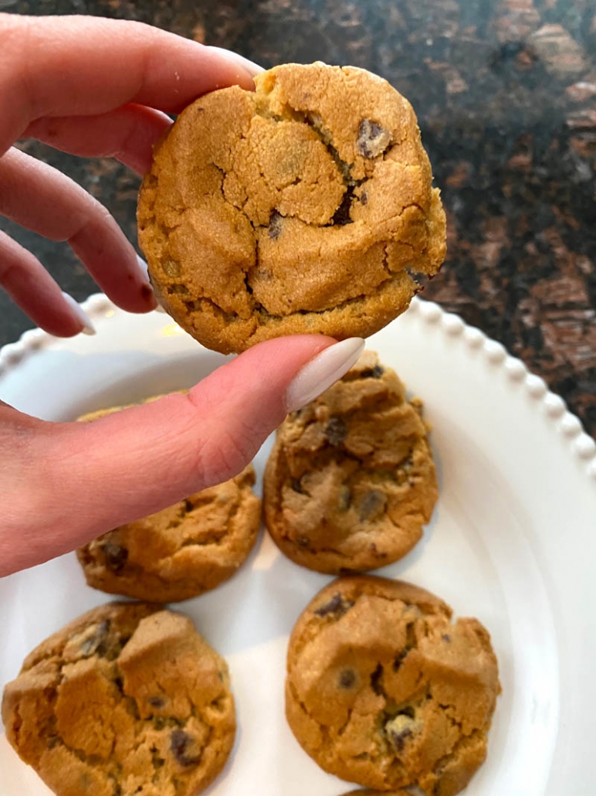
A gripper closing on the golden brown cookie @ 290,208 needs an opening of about 5.7 centimetres.
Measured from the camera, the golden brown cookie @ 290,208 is 17.7 centimetres away.
